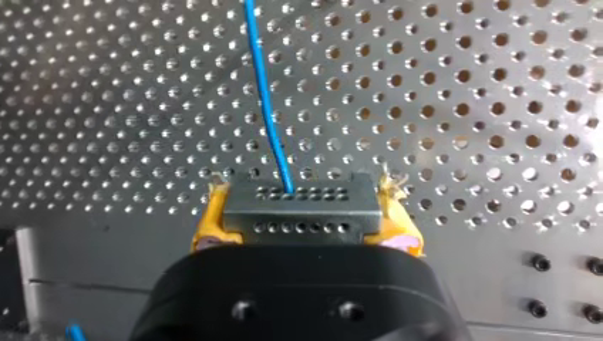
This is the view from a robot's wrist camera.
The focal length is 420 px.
est. distance the spot at pixel 81,196 to the connector located at 303,226	30.5 centimetres
the connector located at 303,226 depth from viewpoint	11.8 centimetres
viewer distance to the spot at pixel 50,216	37.1 centimetres
lens-to-spot at pixel 536,118 distance	25.1 centimetres
point-to-point distance the spot at pixel 50,216–the spot at pixel 340,237	34.1 centimetres
camera-nearest of the spot at pixel 127,159 and the spot at pixel 586,212	The spot at pixel 586,212
front-most of the spot at pixel 340,237, the spot at pixel 81,196	The spot at pixel 340,237
